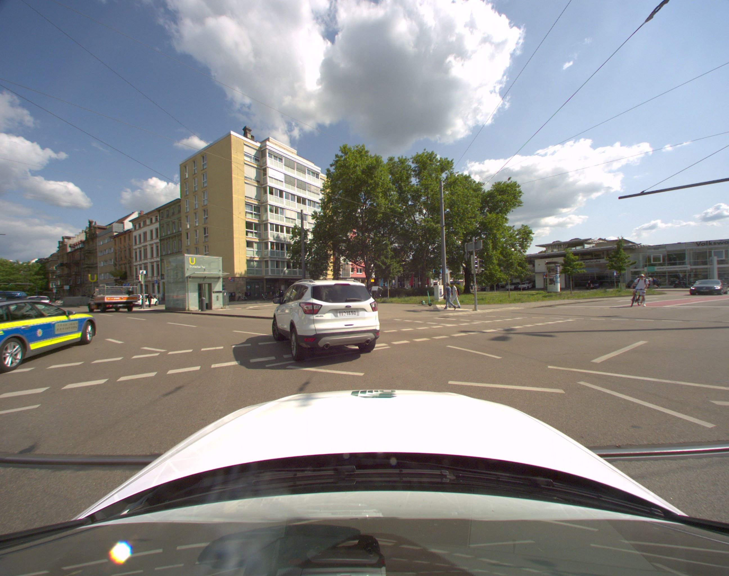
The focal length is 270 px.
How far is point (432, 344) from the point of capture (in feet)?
22.1

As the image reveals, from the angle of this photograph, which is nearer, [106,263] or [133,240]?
[133,240]

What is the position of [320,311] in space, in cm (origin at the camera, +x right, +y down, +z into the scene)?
(-91, 45, 502)

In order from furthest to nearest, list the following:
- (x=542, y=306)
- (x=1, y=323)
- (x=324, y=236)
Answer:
(x=324, y=236) → (x=542, y=306) → (x=1, y=323)

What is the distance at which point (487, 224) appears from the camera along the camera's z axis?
3667cm

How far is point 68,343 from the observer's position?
7.28m

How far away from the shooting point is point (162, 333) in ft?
32.7

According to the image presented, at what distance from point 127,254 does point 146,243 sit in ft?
37.0

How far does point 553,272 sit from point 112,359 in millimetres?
41525

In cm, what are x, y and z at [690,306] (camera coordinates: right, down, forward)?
(1655, 103, 1407)

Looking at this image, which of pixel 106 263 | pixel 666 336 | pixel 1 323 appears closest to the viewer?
pixel 1 323

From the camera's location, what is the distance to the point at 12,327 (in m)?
5.56

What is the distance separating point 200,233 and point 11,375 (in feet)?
138

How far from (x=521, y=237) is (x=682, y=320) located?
32312 millimetres

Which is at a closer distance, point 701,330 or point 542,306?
point 701,330

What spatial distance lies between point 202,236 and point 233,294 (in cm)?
1205

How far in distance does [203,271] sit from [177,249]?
32.2m

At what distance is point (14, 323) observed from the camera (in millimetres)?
5707

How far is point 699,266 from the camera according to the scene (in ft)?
143

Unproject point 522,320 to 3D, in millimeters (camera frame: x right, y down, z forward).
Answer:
(6264, 1386, 11179)

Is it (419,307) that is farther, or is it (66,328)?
(419,307)

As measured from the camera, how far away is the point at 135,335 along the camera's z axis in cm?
962

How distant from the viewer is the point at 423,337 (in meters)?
7.87
